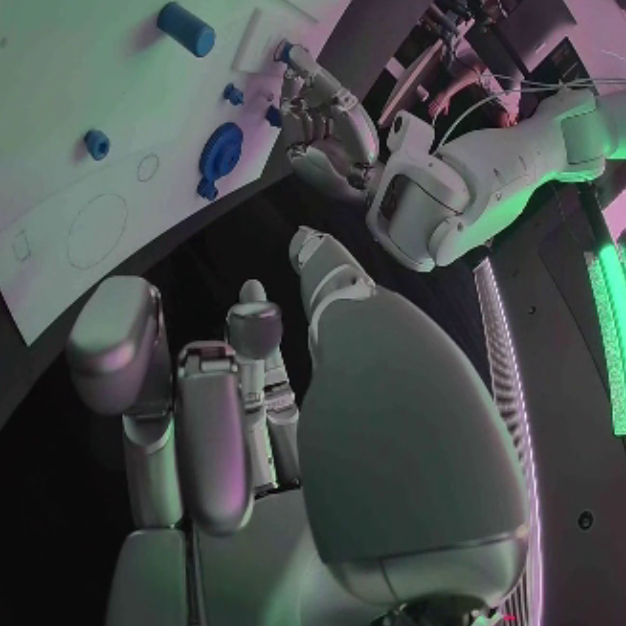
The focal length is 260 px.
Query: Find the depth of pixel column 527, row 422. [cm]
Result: approximately 121.3 centimetres
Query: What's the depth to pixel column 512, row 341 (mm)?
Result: approximately 1679 millimetres
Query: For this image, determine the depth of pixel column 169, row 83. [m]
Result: approximately 0.148 metres
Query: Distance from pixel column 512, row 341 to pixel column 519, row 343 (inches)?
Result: approximately 3.4 inches
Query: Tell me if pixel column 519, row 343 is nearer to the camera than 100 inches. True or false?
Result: true
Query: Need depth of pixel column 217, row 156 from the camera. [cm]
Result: approximately 26.2 centimetres
